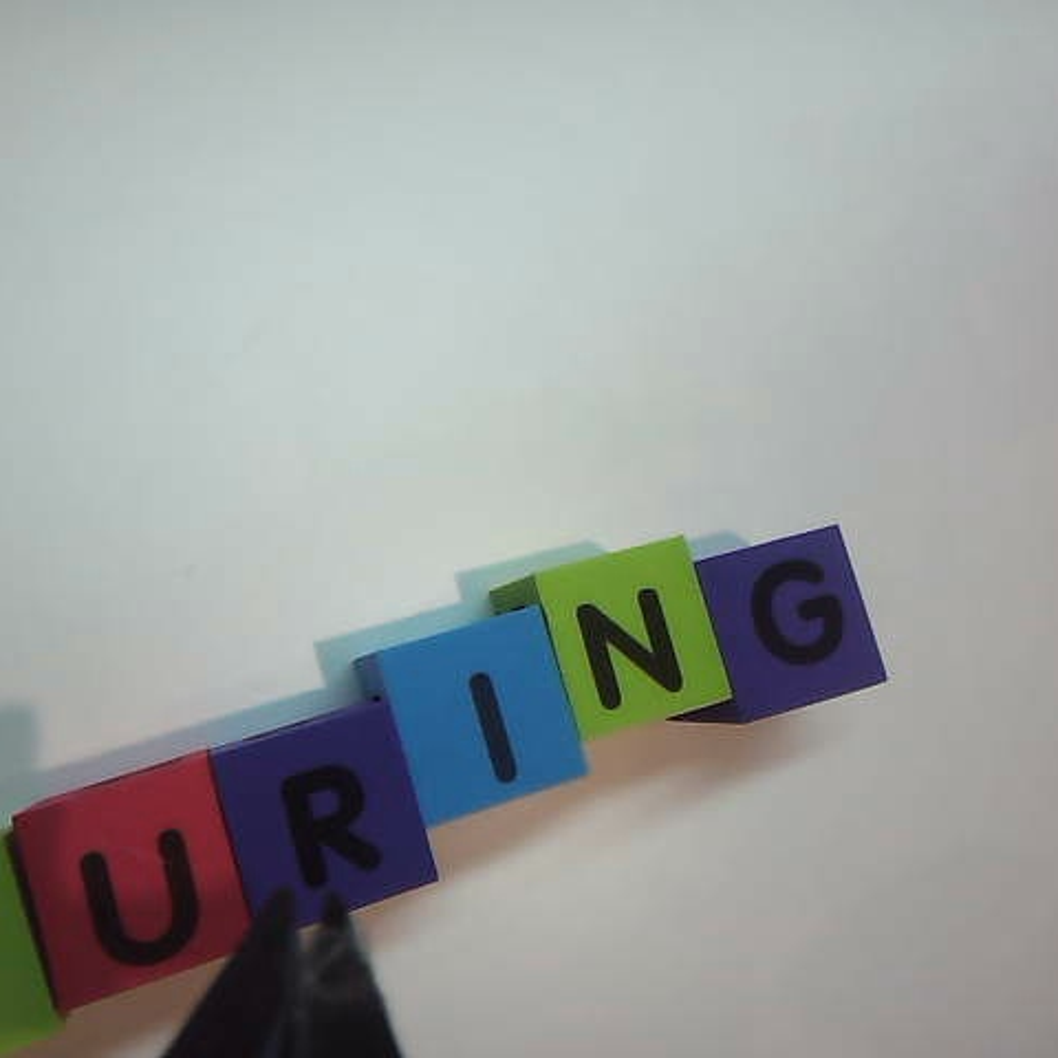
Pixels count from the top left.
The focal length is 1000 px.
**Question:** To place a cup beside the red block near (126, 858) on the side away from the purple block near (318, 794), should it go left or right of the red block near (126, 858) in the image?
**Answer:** left

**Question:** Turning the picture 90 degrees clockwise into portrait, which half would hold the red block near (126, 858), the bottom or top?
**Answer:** top

